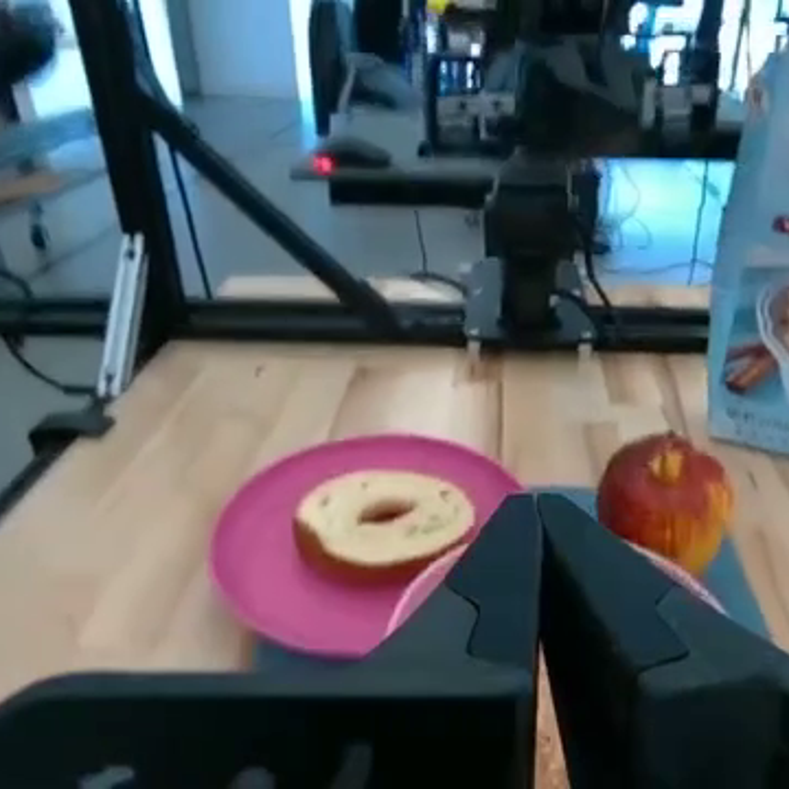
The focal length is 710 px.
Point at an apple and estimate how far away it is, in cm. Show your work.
Pixel: (662, 489)
Edges: (607, 464), (726, 525)
Apparent size = √((726 − 607)² + (525 − 464)²) = 134 px
True size ≈ 7.1 cm
Distance = focal length × true size ÷ apparent size = 710 × 7.1 ÷ 134 = 37.6 cm
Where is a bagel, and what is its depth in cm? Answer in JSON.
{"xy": [380, 518], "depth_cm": 44.5}
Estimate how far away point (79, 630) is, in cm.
39.1
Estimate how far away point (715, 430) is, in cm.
56.2
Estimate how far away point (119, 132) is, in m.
0.607
